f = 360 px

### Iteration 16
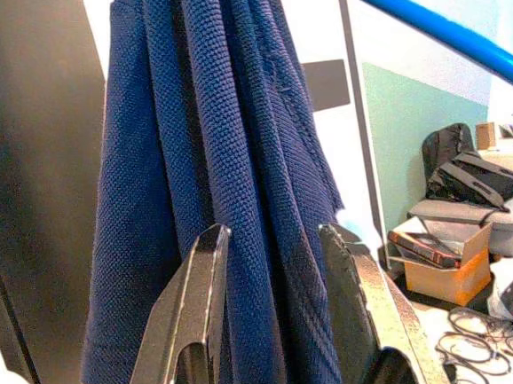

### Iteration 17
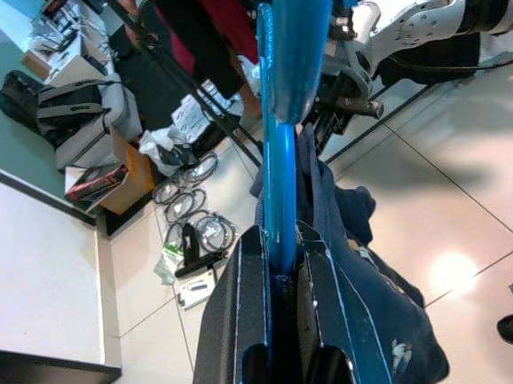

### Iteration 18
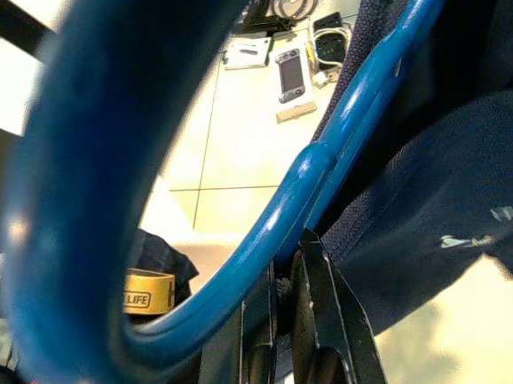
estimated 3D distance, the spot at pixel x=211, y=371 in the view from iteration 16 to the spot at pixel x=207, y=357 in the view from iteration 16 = 3 millimetres
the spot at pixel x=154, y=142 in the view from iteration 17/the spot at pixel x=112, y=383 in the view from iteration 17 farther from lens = The spot at pixel x=154, y=142 in the view from iteration 17
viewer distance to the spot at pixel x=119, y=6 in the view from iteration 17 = 747 millimetres
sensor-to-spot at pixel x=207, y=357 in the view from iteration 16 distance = 67 millimetres
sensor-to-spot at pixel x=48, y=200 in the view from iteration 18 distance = 54 millimetres
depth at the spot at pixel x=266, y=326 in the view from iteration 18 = 69 millimetres
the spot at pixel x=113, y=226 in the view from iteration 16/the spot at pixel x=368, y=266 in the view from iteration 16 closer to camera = The spot at pixel x=368, y=266 in the view from iteration 16
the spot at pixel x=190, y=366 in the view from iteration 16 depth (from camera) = 65 millimetres
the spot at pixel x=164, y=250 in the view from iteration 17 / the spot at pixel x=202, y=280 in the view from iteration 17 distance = 231 millimetres
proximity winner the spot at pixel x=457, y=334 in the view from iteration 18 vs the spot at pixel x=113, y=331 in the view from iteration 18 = The spot at pixel x=113, y=331 in the view from iteration 18
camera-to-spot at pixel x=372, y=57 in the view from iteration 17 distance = 322 millimetres
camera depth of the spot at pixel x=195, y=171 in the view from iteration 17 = 1542 millimetres
